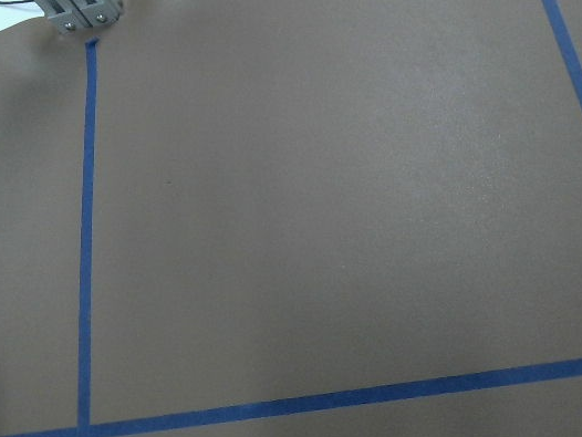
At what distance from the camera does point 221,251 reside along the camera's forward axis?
15.41 inches

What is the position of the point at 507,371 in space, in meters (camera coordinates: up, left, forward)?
(-0.096, -0.136, 0.320)

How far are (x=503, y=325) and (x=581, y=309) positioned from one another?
48 mm

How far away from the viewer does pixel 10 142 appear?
0.477m

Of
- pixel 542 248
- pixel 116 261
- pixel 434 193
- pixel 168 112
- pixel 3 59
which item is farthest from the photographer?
pixel 3 59

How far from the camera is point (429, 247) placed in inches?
14.12

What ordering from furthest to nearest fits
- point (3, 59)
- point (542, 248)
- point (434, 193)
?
point (3, 59), point (434, 193), point (542, 248)

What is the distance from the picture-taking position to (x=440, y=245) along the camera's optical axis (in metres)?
0.357

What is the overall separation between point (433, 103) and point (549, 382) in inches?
8.41

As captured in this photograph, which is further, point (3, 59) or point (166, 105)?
point (3, 59)

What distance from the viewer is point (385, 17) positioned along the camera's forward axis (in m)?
0.435

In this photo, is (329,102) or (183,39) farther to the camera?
(183,39)

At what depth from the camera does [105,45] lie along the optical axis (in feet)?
1.617

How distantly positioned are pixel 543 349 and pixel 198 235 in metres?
0.255

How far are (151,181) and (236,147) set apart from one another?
0.077 meters

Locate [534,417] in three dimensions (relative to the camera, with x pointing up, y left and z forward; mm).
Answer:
(-121, -148, 308)

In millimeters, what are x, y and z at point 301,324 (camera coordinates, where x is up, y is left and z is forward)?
(-75, -7, 358)

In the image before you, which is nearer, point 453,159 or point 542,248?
point 542,248

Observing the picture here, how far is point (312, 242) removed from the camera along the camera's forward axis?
37.8 centimetres

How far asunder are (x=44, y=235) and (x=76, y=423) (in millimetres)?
159

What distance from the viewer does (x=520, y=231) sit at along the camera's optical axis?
34.9 cm

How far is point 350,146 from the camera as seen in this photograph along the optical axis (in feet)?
1.311

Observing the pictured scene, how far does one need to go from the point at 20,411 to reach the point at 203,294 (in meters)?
0.164
